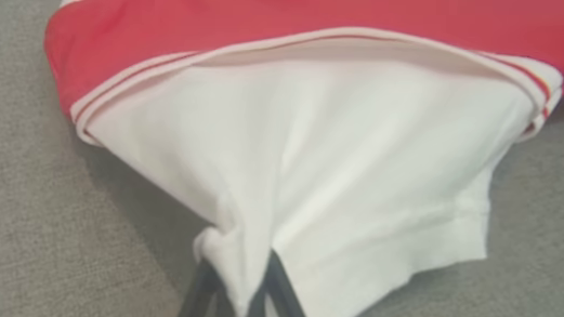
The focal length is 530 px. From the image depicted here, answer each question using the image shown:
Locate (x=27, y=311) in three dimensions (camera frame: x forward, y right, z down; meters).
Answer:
(0.144, -0.073, 0.043)

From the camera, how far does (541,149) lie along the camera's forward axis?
0.224 metres

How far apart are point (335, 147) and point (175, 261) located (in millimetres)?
60

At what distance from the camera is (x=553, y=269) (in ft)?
0.607

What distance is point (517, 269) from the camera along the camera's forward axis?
0.183 m

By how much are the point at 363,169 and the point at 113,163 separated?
0.090 m

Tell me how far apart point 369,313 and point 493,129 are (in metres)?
0.069

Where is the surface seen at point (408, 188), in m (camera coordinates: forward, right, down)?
(0.150, 0.035, 0.009)

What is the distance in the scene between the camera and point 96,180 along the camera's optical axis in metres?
0.179

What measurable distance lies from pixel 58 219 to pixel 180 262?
1.66 inches

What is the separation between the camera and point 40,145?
0.611ft

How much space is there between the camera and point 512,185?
8.17 inches

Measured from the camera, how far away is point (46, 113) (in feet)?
0.647

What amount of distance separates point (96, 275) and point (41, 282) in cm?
1.6

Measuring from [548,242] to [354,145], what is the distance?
3.62 inches

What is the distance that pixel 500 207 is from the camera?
19.9 cm

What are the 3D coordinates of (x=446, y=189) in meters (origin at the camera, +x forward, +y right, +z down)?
(0.158, 0.048, 0.009)

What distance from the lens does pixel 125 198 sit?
17.5 centimetres
